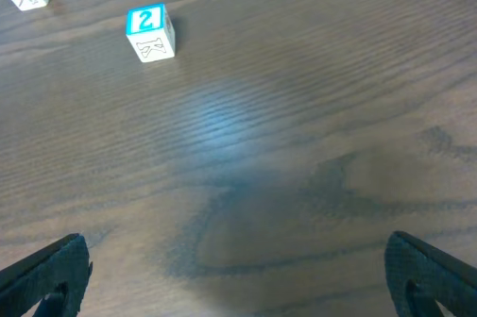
[request] You're trying to reach the white block seen at [150, 29]. Move left or right? Reply in plain English.
[reply] I'd say left.
[request] What forward advance puts the fingertips level with the white block seen at [150, 29], in m? Reply in plain English.
[reply] That'd be 0.169 m.
[request] Give the vertical distance between the gripper's pointing direction and the white block seen at [150, 29] in the hand-mounted camera view. (Unit: m) Reply in plain English.
[reply] Go 0.056 m up.
